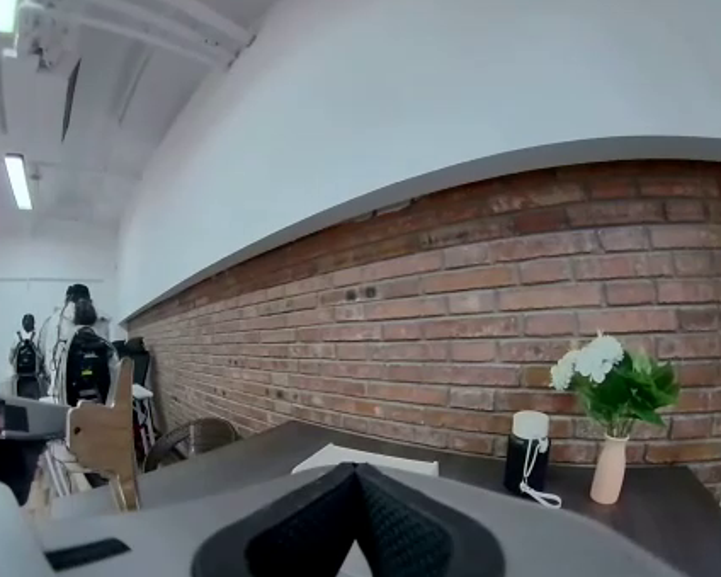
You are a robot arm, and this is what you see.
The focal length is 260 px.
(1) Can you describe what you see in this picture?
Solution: I see the dark tips of a gripper in front of a dark tabletop holding a white object, a black bottle with a white lid and strap, and a pink vase of white flowers, with a brick wall behind and some chairs and other equipment off to the left.
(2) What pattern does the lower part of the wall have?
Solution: It has rows of reddish-brown bricks with visible mortar lines between them.
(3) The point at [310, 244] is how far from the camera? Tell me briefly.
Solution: Maybe 91.3 cm.
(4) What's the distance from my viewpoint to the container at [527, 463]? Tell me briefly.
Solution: 34.1 cm from the camera.
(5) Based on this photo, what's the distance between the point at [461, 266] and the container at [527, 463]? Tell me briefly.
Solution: It's about 45.5 cm.
